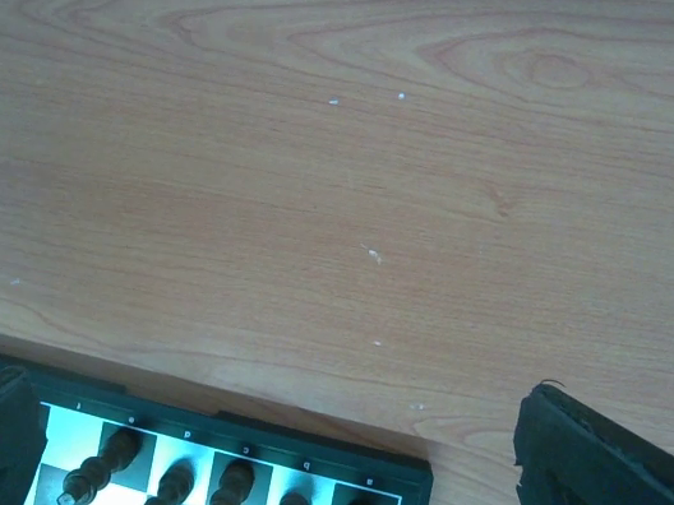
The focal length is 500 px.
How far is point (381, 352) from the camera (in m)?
0.262
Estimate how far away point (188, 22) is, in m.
0.282
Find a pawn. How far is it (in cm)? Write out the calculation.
Location: (84, 481)
Edges: (87, 459), (109, 481)
Apparent size = √((109 − 87)² + (481 − 459)²) = 31 px
True size ≈ 1.4 cm
Depth = focal length × true size ÷ apparent size = 500 × 1.4 ÷ 31 = 22.6 cm
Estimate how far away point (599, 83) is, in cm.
24.8
